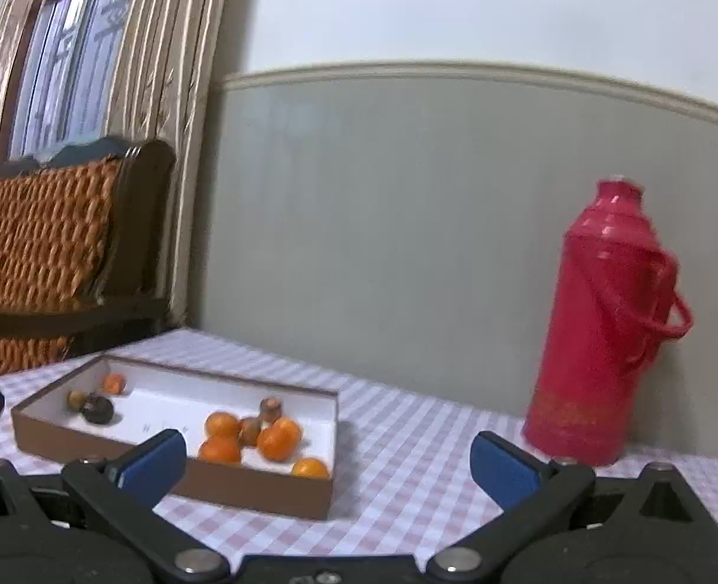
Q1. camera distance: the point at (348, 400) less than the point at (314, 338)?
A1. Yep.

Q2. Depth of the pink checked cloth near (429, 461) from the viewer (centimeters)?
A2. 48.2

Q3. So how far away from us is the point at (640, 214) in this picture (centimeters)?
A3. 48.3

